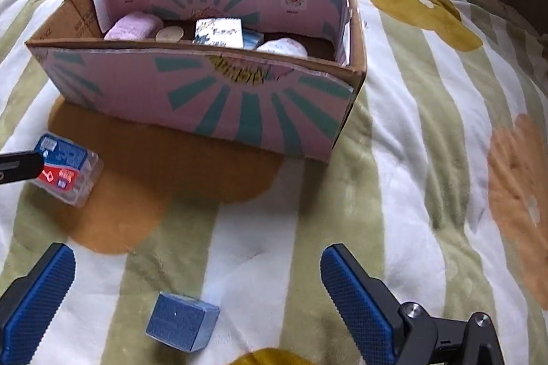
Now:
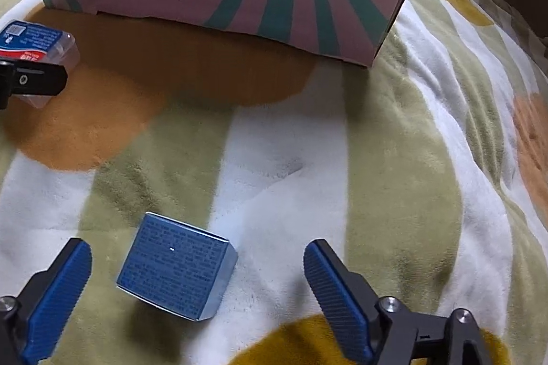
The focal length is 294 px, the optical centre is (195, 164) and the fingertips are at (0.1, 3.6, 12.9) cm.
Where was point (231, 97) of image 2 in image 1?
[217, 196]
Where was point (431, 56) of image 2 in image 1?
[397, 121]
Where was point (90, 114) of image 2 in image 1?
[118, 213]
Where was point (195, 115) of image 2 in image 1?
[191, 214]
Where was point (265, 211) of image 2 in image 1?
[237, 282]
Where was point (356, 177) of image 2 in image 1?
[297, 261]
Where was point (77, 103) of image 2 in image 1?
[108, 204]
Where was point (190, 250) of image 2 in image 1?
[185, 314]
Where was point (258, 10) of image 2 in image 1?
[234, 122]
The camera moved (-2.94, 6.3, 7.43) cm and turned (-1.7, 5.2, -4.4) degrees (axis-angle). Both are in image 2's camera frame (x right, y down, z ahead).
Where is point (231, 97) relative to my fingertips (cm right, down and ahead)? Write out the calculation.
Same point in image 1: (217, 196)
Lens distortion: small
Corrected for the turn = (217, 196) rotated by (1.7, -5.2, 4.4) degrees = (188, 188)
Shift in y = 188 - 97 = 91 px
Pixels from centre = 188 - 164 = 24 px
Depth = (focal length × move down - pixels from centre × move ahead) / shift = (294 × 6.3 - 24 × 7.43) / 91 = (1852.2 - 178.32) / 91 = 1673.88 / 91 = 18.4 cm
Right of the camera = (x - centre x) × depth / focal length = (231 - 195) × 18.4 / 294 = 2.3 cm
Down from the camera = (y - centre y) × depth / focal length = (97 - 164) × 18.4 / 294 = -4.2 cm
From the fingertips = (right, down, depth) - fingertips = (2.3, -4.2, 18.4) - (0.1, 3.6, 12.9) = (2.2, -7.8, 5.5) cm
Between the fingers? no
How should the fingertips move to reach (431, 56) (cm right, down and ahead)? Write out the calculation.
Same point in image 1: (397, 121)
Lens distortion: too large to triangulate
Depth ≈ 19.3 cm
Right of the camera ≈ 22.0 cm
Down from the camera ≈ -10.1 cm
From the fingertips = (right, down, depth) - fingertips = (22.0, -10.1, 19.3) - (0.1, 3.6, 12.9) = (21.9, -13.7, 6.4) cm
Between the fingers? no
